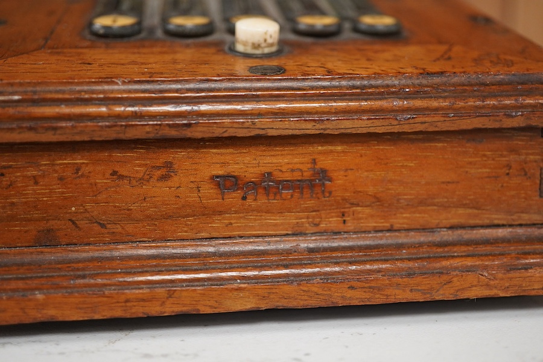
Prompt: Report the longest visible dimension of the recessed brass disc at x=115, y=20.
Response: 1.4 centimeters.

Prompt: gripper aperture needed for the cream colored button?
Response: Somewhere near 1.2 centimeters.

